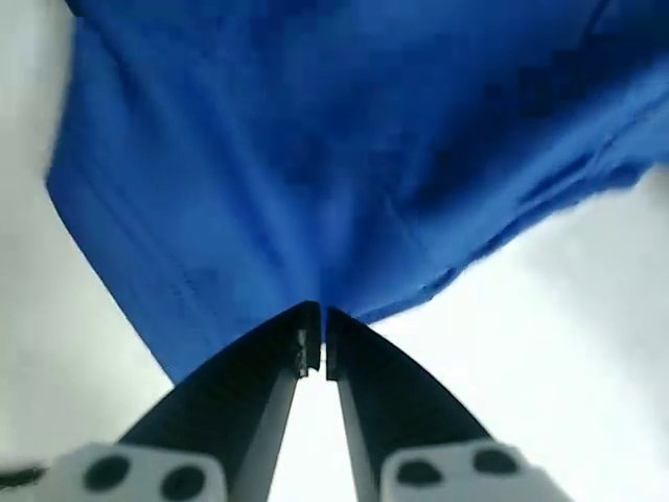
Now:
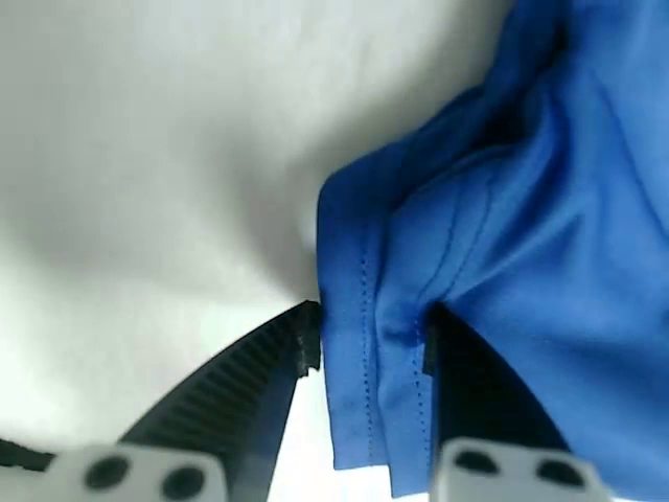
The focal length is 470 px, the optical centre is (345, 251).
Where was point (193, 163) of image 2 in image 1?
out of view
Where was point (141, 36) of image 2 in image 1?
out of view
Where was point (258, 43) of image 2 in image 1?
out of view
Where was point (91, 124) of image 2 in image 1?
out of view
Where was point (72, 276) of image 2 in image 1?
out of view
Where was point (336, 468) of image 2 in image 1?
hidden
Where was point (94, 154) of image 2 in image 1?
out of view
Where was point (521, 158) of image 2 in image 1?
[163, 119]
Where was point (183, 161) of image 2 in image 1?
out of view
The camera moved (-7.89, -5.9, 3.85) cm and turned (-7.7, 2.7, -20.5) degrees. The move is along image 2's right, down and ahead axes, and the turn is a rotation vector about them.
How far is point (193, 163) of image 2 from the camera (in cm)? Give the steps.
In image 1: out of view, so can't triangulate
Estimated depth: about 10.7 cm
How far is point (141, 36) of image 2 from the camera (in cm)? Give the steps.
In image 1: out of view, so can't triangulate
Estimated depth: about 9.6 cm
